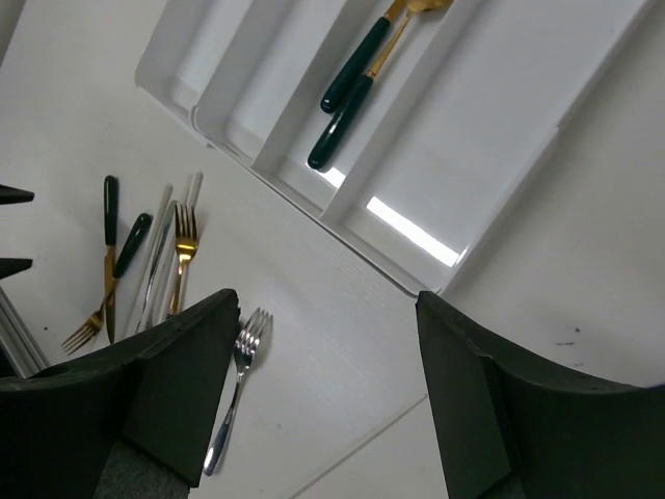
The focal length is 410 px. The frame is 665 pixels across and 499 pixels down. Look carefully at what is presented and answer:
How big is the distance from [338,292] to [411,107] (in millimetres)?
157

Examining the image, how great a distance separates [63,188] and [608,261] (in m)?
0.595

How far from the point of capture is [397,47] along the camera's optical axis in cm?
31.8

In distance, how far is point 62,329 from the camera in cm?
50.4

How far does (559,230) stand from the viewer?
0.267m

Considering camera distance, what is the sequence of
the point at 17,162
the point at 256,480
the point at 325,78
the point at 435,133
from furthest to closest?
the point at 17,162
the point at 256,480
the point at 325,78
the point at 435,133

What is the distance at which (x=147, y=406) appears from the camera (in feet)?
0.266

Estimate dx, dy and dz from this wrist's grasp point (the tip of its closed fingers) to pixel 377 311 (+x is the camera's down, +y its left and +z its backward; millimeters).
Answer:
(32, -34, -171)

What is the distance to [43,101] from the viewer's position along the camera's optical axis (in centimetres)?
55.5

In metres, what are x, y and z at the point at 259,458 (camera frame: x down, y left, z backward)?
(0.190, 0.074, -0.362)

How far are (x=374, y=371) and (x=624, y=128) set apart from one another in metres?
0.239

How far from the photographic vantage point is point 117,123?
478mm

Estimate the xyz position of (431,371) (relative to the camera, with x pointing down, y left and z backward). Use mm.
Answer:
(38, -27, -122)

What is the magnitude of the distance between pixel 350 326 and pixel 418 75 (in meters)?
0.199

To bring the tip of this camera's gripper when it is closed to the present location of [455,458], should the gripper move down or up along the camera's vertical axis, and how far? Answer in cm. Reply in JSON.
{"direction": "down", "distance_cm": 3.2}

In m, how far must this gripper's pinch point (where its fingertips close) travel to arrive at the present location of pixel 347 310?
0.186

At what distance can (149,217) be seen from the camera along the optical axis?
440 millimetres

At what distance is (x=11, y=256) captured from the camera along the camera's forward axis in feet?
1.860

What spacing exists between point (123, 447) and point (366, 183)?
0.272 m

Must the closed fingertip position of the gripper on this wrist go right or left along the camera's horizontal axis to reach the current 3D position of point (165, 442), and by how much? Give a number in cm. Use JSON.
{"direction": "left", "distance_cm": 3.3}

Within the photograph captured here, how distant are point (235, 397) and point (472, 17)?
1.215 ft

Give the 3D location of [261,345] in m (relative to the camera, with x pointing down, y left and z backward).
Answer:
(0.089, 0.073, -0.368)

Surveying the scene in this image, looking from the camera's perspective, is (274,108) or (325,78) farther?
(274,108)

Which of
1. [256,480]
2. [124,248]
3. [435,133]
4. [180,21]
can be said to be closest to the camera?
[435,133]

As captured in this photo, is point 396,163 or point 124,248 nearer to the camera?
point 396,163

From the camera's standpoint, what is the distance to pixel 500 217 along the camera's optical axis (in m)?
0.259

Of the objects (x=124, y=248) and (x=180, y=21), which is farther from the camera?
(x=124, y=248)
